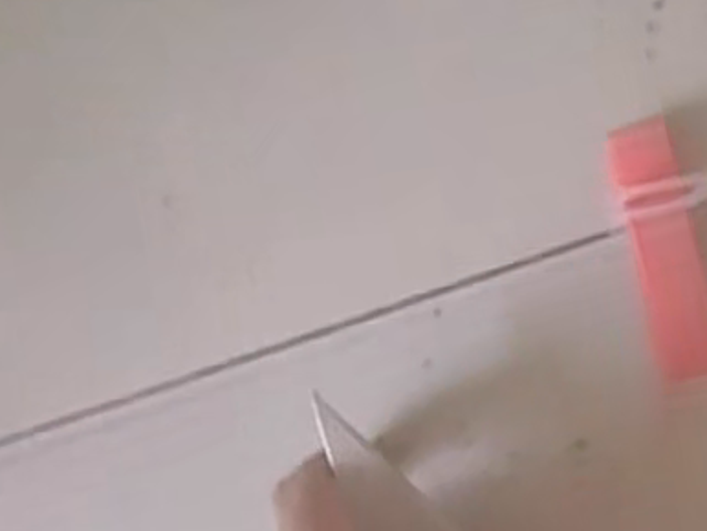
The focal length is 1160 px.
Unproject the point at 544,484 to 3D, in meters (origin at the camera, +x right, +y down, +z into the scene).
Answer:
(0.061, 0.069, 0.360)

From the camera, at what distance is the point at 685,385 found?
0.35 meters

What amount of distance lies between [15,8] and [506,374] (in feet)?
1.36

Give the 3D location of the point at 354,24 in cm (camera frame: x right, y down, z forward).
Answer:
(0.2, -14.3, 69.3)

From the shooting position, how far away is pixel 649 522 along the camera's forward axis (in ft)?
1.16

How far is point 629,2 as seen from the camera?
38.1cm

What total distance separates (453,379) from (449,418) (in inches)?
0.50

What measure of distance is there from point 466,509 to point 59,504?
137 millimetres

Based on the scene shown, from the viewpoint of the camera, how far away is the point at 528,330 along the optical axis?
14.70 inches

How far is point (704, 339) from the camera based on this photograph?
0.35 m

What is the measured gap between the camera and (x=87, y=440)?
39.7 centimetres

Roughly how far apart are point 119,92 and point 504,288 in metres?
0.35

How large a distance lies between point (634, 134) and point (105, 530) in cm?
21.7

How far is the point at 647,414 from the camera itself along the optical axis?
1.172 ft

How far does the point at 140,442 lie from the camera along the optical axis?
39.8cm

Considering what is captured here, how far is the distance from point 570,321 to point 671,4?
110 mm

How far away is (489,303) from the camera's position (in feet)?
1.24

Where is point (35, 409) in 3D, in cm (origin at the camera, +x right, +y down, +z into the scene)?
(-11.6, 5.3, 44.4)
